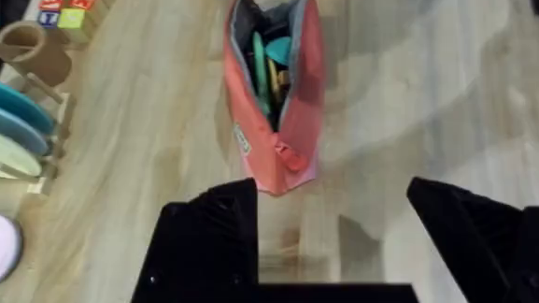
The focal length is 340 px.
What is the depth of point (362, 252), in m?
0.363
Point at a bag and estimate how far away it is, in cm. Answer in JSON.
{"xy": [278, 139], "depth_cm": 30.7}
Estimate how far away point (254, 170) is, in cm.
36.3
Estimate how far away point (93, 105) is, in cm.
42.9
